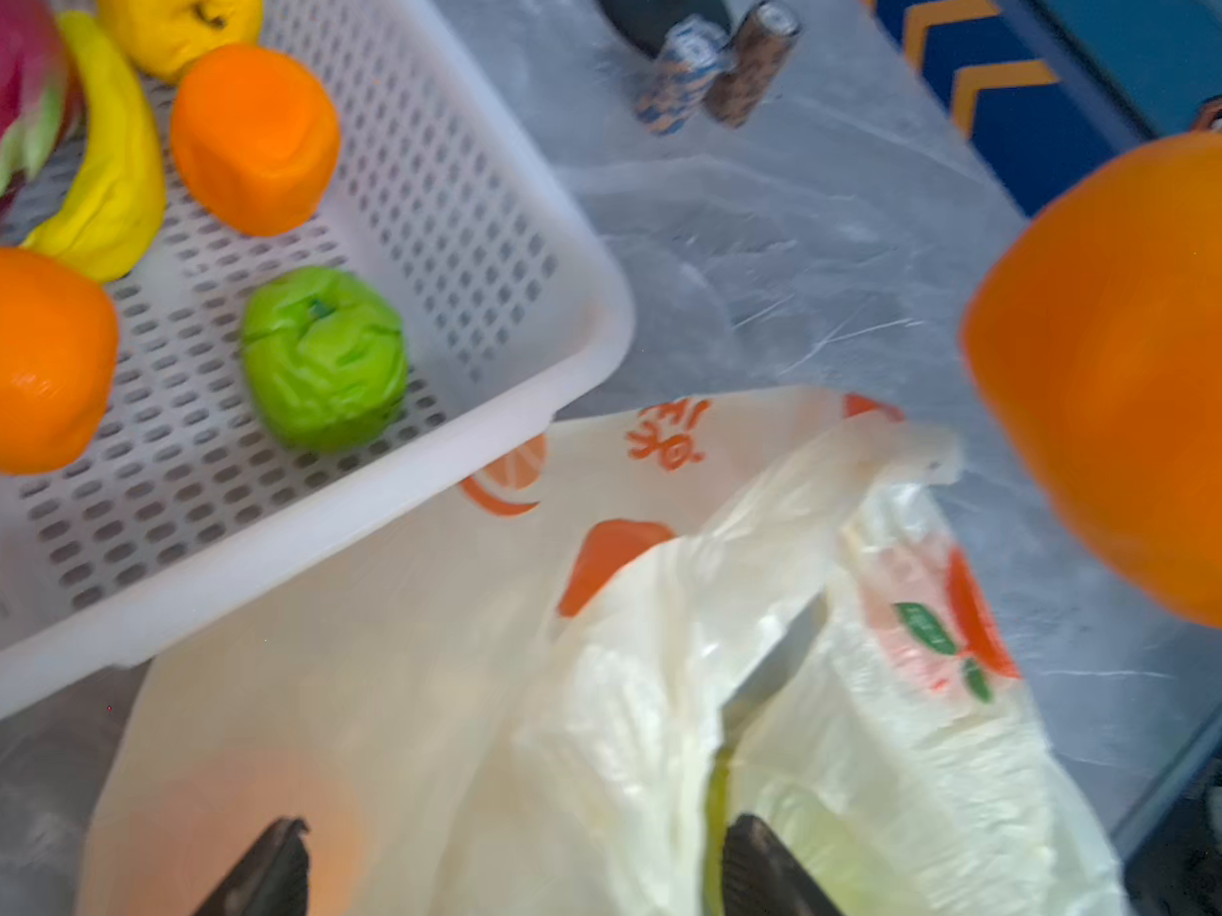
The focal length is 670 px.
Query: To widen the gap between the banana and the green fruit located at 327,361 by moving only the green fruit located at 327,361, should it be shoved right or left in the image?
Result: Right
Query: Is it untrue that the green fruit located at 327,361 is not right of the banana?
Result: Yes
